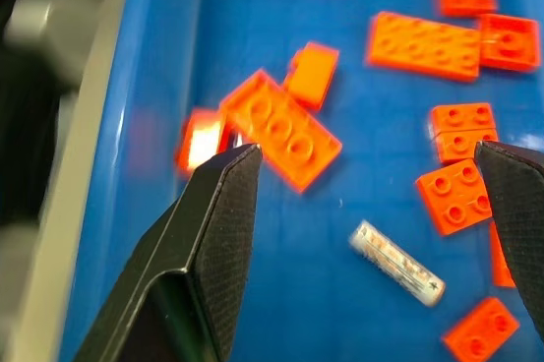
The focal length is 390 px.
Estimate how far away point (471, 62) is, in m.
0.213
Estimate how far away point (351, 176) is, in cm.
19.3
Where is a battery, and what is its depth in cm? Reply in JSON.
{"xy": [368, 241], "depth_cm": 17.4}
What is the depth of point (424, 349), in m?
0.168
